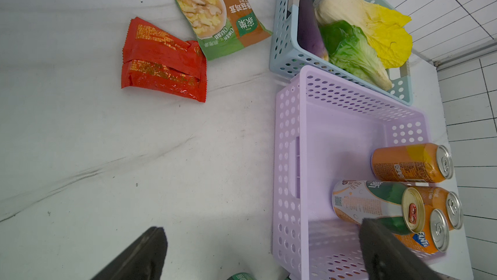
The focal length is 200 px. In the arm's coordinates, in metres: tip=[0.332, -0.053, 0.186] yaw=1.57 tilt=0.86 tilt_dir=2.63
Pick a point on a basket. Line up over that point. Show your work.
Basket: at (287, 158)
Going straight down, the gripper lands at: (181, 198)
Error right in the image: about 0.127 m
Error up in the image: about 0.045 m
Image right, in the arm's axes = (cos(yaw), sin(yaw)) = (cos(1.57), sin(1.57)) = (0.001, 1.000)
Image up, in the arm's axes = (-sin(yaw), cos(yaw)) = (-1.000, 0.001)
Move = error right * image right + error up * image up = 0.127 * (0.001, 1.000) + 0.045 * (-1.000, 0.001) = (-0.045, 0.127) m
Goal = tip + move = (0.332, -0.053) + (-0.045, 0.127) = (0.287, 0.074) m
Distance to move = sqrt((-0.045)^2 + 0.127^2) = 0.135 m
Already lined up (within 0.02 m)? 0.135 >= 0.02, so no
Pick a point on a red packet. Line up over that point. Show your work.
Red packet: at (164, 63)
Going straight down, the gripper lands at: (181, 198)
Error right in the image: about -0.036 m
Error up in the image: about 0.148 m
Image right, in the arm's axes = (cos(yaw), sin(yaw)) = (cos(1.57), sin(1.57)) = (0.001, 1.000)
Image up, in the arm's axes = (-sin(yaw), cos(yaw)) = (-1.000, 0.001)
Move = error right * image right + error up * image up = -0.036 * (0.001, 1.000) + 0.148 * (-1.000, 0.001) = (-0.148, -0.036) m
Goal = tip + move = (0.332, -0.053) + (-0.148, -0.036) = (0.184, -0.089) m
Distance to move = sqrt((-0.148)^2 + (-0.036)^2) = 0.152 m
Already lined up (within 0.02 m)? 0.152 >= 0.02, so no
